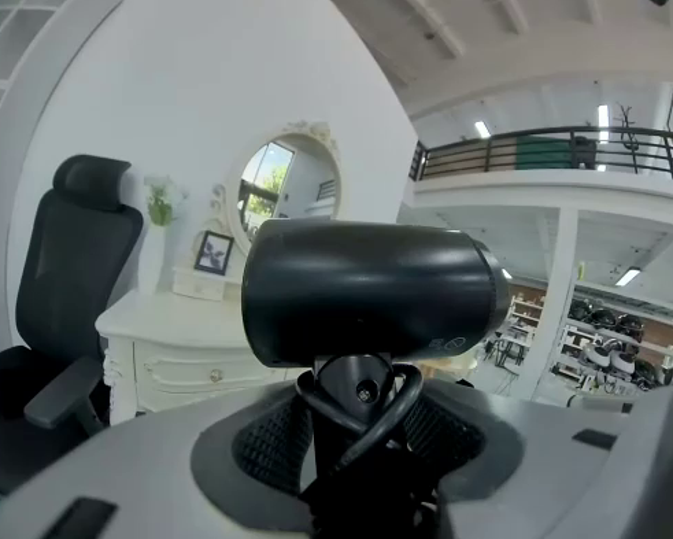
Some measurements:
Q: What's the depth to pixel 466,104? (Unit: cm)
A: approx. 346.2 centimeters
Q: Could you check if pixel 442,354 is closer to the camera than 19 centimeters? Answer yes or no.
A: yes
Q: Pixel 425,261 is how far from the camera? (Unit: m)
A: approx. 0.093 meters
